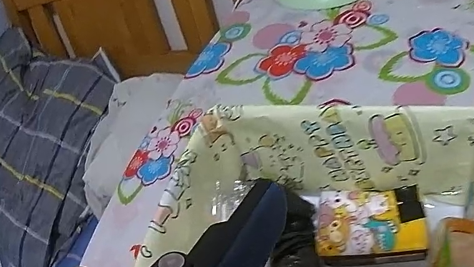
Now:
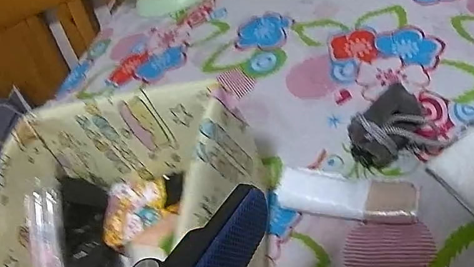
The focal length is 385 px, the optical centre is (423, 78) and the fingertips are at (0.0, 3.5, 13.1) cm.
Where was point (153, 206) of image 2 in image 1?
[384, 218]
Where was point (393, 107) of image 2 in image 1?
out of view
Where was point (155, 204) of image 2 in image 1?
[387, 217]
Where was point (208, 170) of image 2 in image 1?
out of view
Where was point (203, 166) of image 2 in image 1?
out of view
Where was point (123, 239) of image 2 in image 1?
[344, 251]
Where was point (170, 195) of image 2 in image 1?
[406, 209]
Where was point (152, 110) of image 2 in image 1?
[413, 127]
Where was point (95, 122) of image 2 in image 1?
[328, 130]
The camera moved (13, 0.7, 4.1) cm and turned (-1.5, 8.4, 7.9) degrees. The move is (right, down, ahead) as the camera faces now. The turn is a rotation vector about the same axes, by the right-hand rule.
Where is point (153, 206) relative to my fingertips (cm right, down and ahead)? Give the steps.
Match in image 1: (384, 218)
Lens distortion: too large to triangulate
Depth ~ 19.7 cm
Right of the camera ~ -17.7 cm
Down from the camera ~ 8.4 cm
From the fingertips = (right, down, depth) - fingertips = (-17.7, 8.4, 19.7) - (0.0, 3.5, 13.1) = (-17.7, 4.9, 6.6) cm
If I closed now, would that point be between the fingertips? no
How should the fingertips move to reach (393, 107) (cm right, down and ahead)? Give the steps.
Match in image 1: out of view, so can't triangulate
Depth ~ 25.3 cm
Right of the camera = (x - centre x) * depth / focal length = (393 - 423) * 25.3 / 385 = -2.0 cm
Down from the camera = (y - centre y) * depth / focal length = (107 - 78) * 25.3 / 385 = 1.9 cm
From the fingertips = (right, down, depth) - fingertips = (-2.0, 1.9, 25.3) - (0.0, 3.5, 13.1) = (-2.0, -1.6, 12.2) cm
If I closed now, would that point be between the fingertips? no
